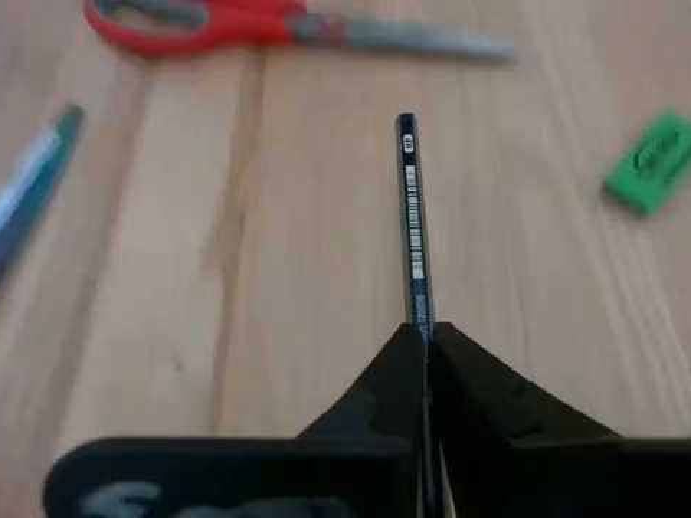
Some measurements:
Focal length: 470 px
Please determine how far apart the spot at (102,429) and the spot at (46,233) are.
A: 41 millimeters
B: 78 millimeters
B

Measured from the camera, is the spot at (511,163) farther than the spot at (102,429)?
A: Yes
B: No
A

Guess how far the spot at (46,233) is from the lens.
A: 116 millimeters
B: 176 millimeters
B

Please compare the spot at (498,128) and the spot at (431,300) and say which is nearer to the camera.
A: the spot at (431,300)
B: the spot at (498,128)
A

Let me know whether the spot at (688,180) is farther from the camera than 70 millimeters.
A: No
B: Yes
B

